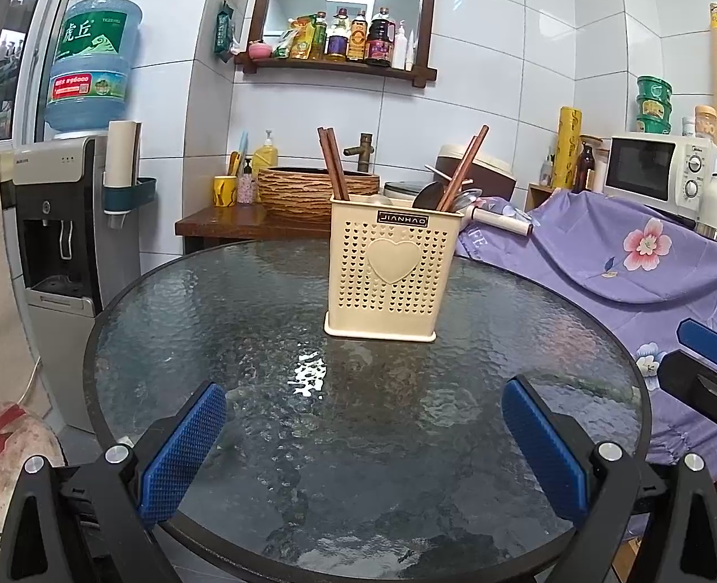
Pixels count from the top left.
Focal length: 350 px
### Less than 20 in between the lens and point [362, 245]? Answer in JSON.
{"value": true}

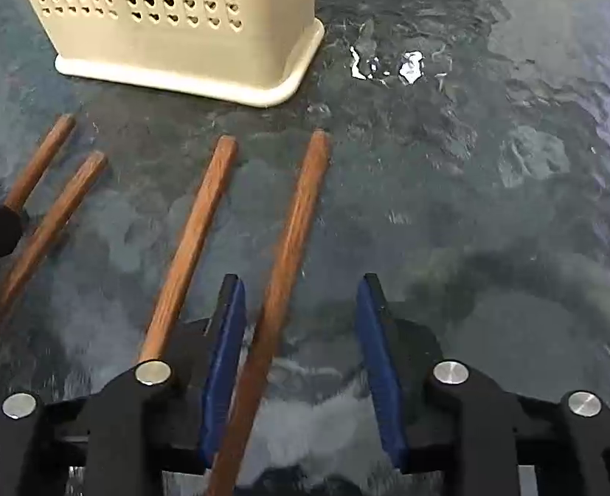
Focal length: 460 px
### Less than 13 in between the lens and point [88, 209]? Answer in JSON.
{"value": true}

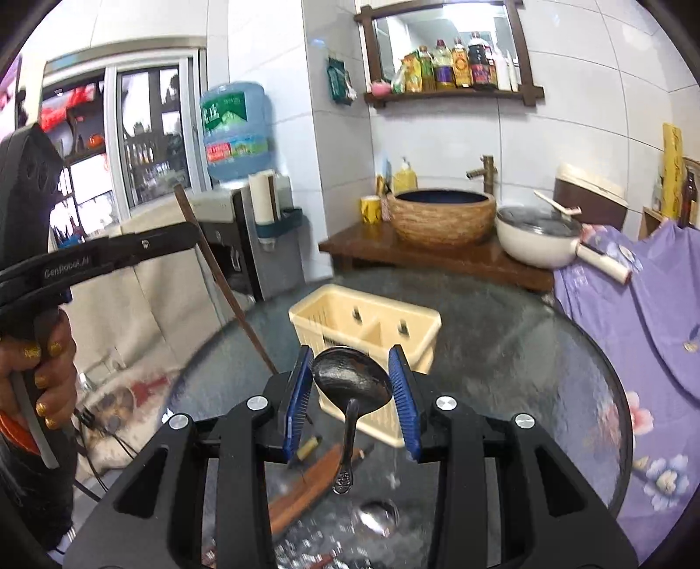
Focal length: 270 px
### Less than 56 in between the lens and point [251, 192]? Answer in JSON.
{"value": true}

